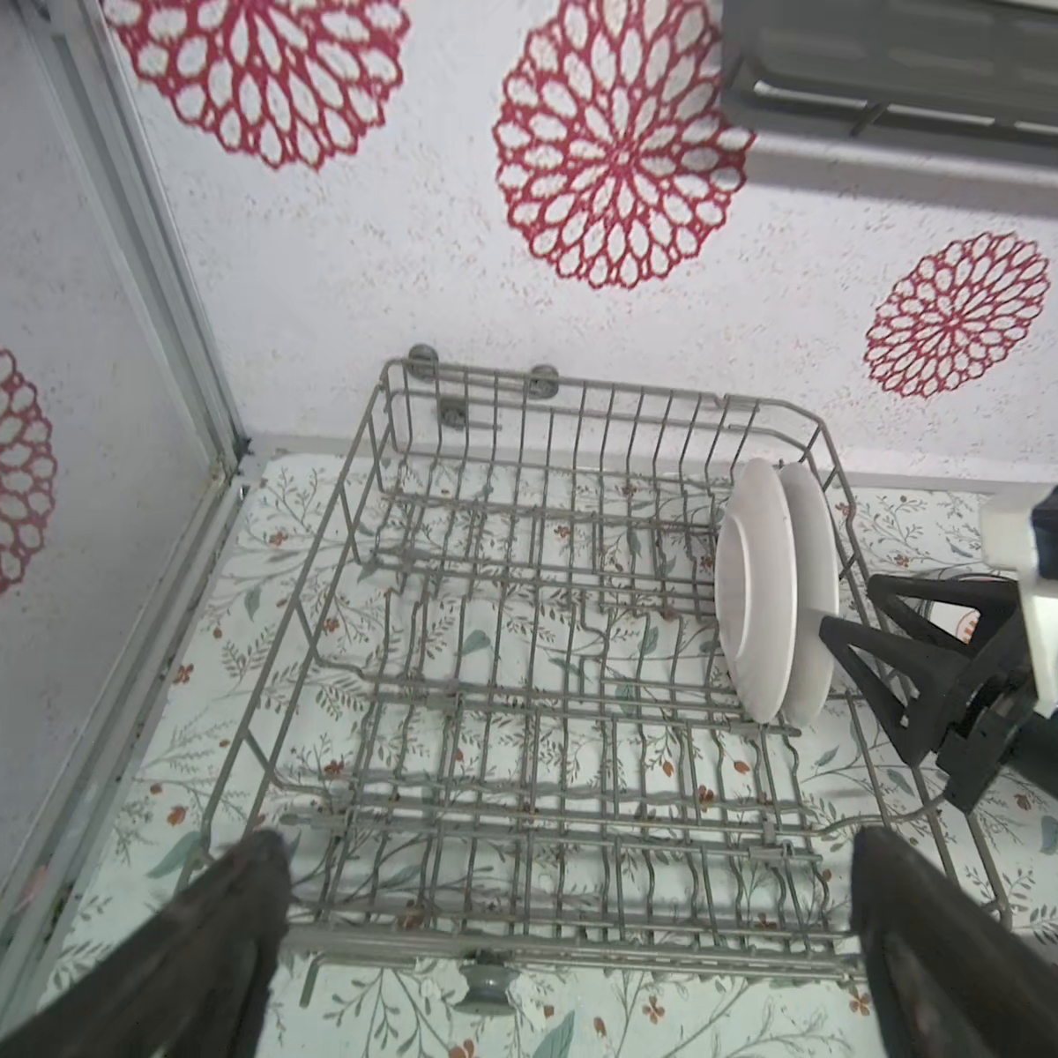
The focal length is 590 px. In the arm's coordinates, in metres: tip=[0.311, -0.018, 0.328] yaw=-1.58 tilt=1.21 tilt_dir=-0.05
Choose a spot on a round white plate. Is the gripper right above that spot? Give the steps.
Round white plate: pixel (754, 545)
Spot straight below the gripper: (515, 1043)
Offset right in the picture ≈ 0.140 m
Offset up in the picture ≈ 0.231 m
Picture right, in the arm's axes = (cos(yaw), sin(yaw)) = (cos(-1.58), sin(-1.58)) = (-0.009, -1.000)
Picture up, in the arm's axes = (-sin(yaw), cos(yaw)) = (1.000, -0.009)
Move = offset right × picture right + offset up × picture up = 0.140 × (-0.009, -1.000) + 0.231 × (1.000, -0.009) = (0.230, -0.142) m
Goal = tip + move = (0.311, -0.018) + (0.230, -0.142) = (0.541, -0.160) m
Distance to move = √(0.230² + (-0.142)²) = 0.270 m
Lined up (within 0.02 m)? 0.270 ≥ 0.02, so no
